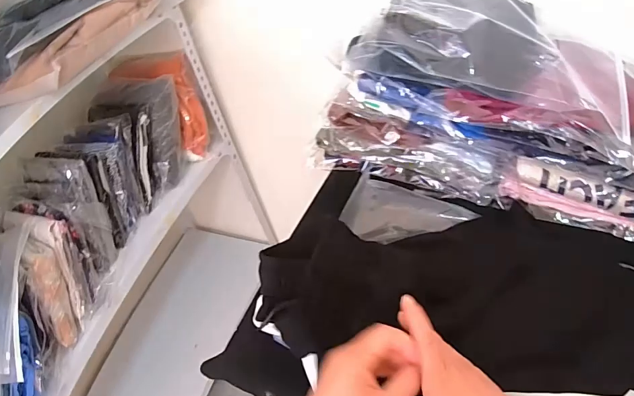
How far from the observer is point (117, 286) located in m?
0.753

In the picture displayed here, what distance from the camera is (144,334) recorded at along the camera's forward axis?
1205 mm

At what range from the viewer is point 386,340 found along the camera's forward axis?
0.309m

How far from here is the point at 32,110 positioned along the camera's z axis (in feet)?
1.740

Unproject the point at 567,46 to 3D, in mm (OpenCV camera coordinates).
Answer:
(346, -234, 487)

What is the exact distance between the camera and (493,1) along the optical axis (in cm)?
52.8

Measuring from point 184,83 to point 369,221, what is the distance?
0.625 m

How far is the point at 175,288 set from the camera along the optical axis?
1318 millimetres

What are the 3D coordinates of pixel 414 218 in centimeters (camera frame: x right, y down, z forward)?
(13.3, 2.6, 55.5)

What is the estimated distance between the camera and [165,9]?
814mm

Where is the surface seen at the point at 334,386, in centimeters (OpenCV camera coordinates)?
(1.3, 14.3, 29.2)

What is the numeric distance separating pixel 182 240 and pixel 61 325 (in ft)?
2.767

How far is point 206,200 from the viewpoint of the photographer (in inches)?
53.65

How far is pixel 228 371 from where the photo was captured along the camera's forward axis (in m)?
0.482
